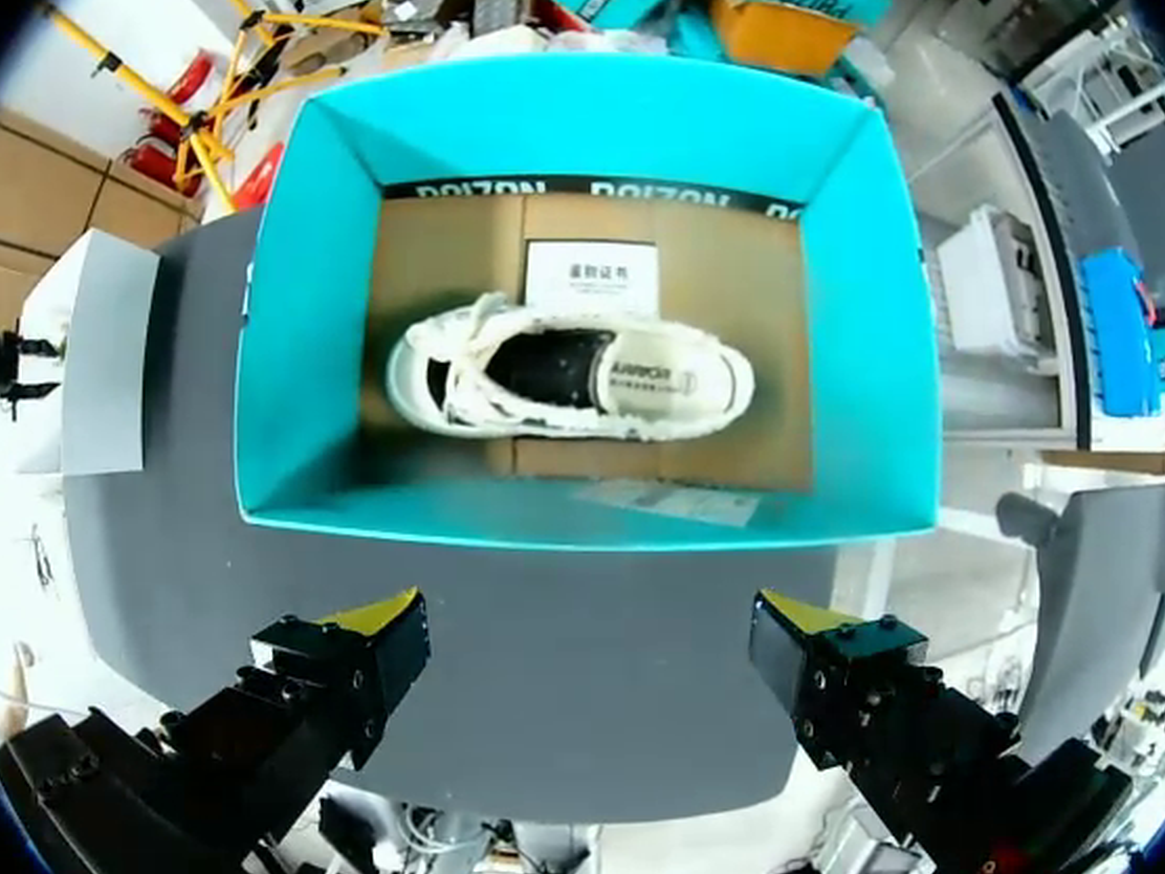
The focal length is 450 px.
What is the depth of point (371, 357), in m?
0.338
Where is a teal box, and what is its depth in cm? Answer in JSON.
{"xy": [369, 137], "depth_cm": 24.6}
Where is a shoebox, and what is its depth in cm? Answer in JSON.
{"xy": [407, 210], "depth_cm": 33.5}
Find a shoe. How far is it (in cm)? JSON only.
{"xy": [491, 367], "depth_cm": 28.5}
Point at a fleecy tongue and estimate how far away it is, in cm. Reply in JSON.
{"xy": [648, 376], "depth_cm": 30.7}
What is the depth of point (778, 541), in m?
0.192
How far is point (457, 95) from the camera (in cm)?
21.8
